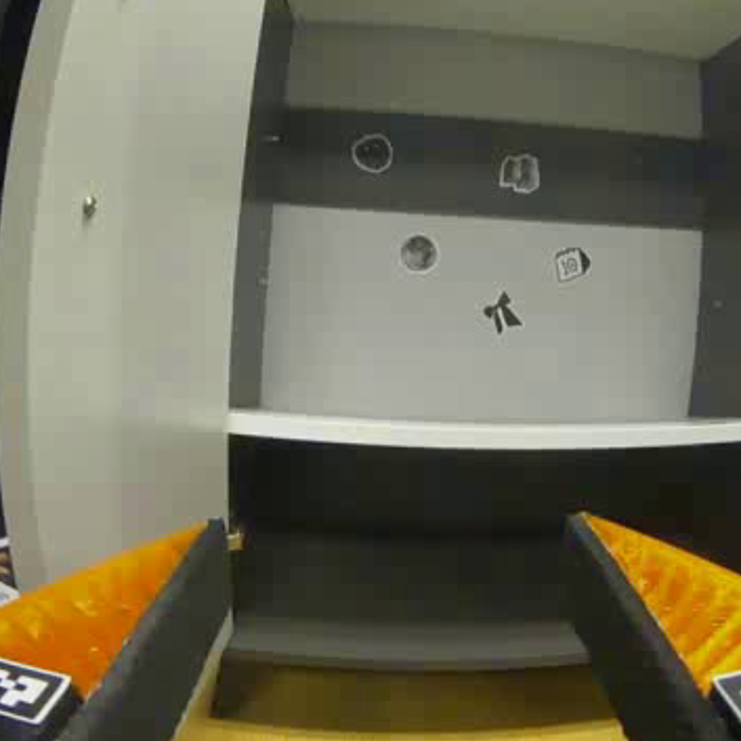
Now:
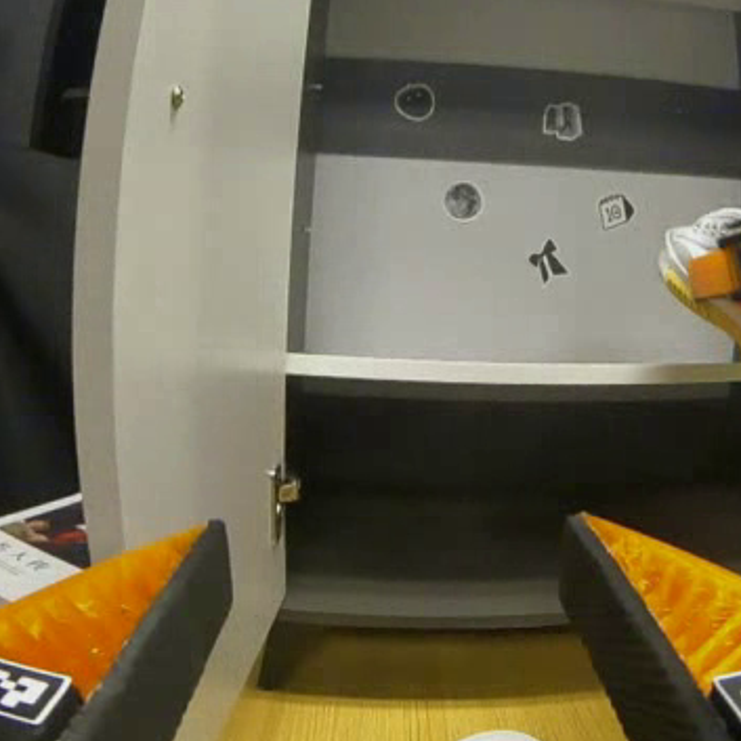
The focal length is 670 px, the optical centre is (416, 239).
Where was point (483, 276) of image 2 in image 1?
[436, 328]
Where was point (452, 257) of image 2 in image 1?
[405, 309]
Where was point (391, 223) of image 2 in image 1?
[345, 275]
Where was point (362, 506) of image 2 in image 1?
[311, 551]
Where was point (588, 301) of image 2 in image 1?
[541, 357]
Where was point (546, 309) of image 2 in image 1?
[498, 364]
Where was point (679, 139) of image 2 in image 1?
[638, 191]
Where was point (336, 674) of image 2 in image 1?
[282, 708]
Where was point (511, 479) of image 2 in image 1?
[462, 526]
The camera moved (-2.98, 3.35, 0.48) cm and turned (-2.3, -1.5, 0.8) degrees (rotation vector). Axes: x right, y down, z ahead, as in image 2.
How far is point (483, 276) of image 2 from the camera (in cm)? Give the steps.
Same point in image 1: (436, 328)
Lens distortion: too large to triangulate
Depth ≈ 68.7 cm
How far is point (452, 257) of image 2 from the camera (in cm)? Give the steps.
Same point in image 1: (405, 309)
Lens distortion: too large to triangulate
Depth ≈ 68.6 cm
